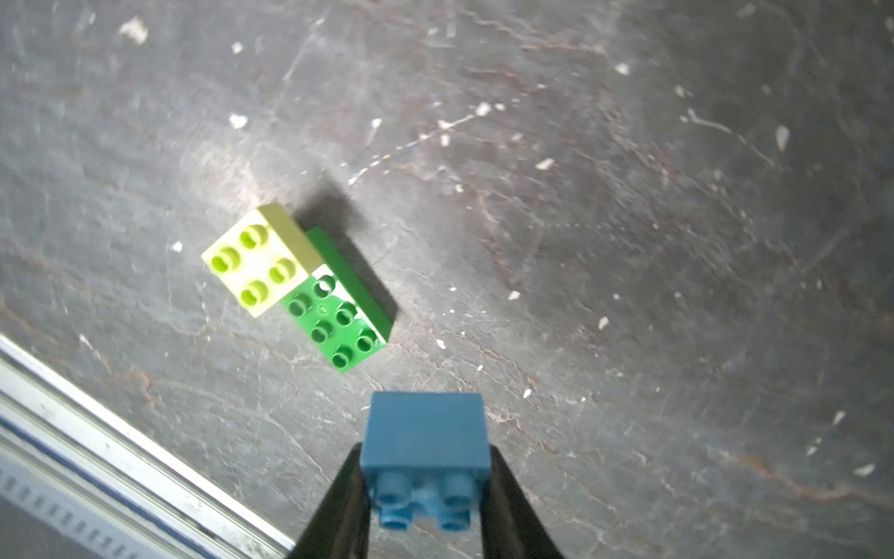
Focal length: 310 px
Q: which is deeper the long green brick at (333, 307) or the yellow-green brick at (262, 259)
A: the long green brick
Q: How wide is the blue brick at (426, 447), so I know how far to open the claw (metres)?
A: 0.032 m
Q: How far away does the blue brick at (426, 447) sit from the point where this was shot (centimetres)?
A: 8.0 cm
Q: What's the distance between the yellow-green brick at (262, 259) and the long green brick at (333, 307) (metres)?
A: 0.039 m
